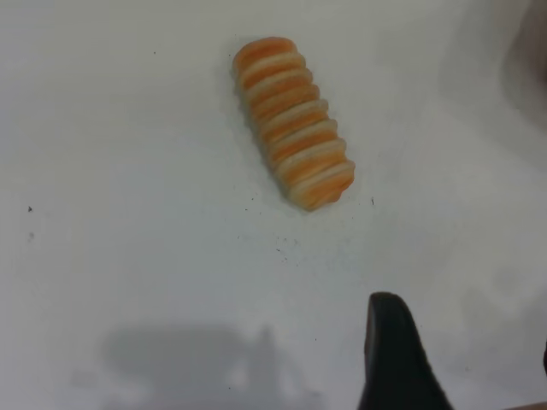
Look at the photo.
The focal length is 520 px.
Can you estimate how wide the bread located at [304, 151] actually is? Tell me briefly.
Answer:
2.4 inches, roughly.
